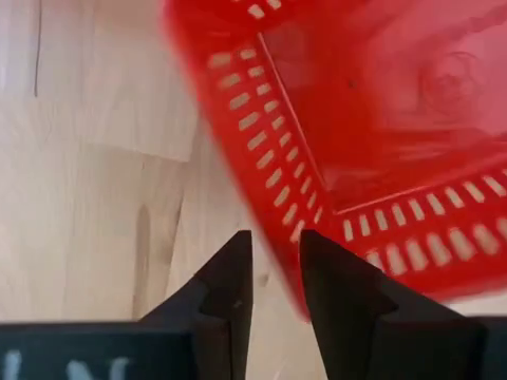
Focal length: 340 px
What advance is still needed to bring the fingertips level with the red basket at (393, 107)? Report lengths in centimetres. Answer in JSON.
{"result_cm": 5.3}

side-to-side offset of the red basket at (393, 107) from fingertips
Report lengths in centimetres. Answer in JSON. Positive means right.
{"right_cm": 5.2}

